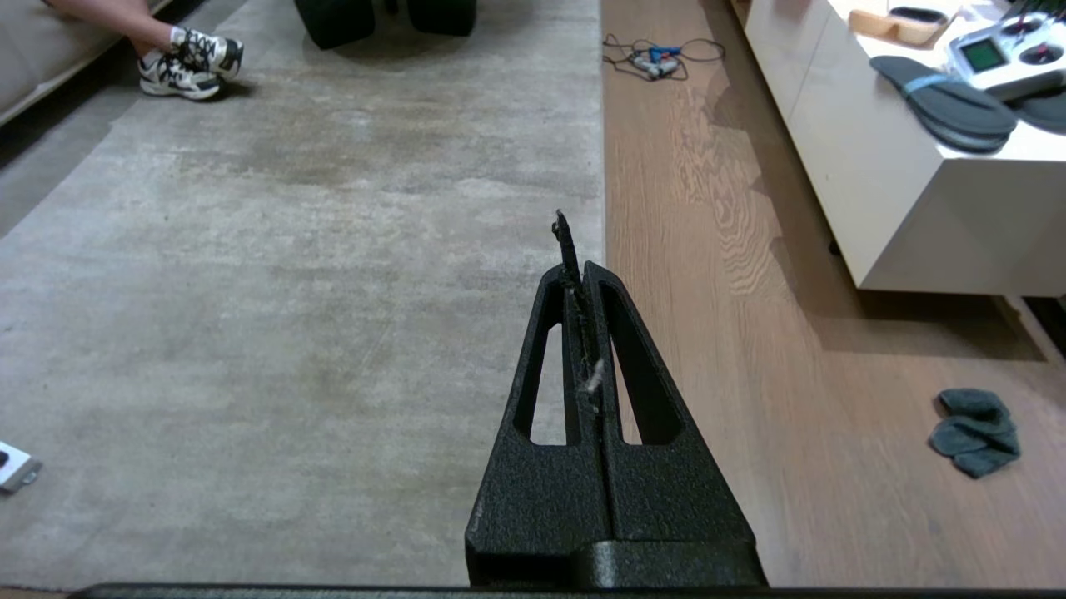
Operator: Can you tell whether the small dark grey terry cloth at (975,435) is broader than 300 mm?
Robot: no
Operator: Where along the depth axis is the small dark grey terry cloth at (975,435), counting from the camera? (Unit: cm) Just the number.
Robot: 91.0
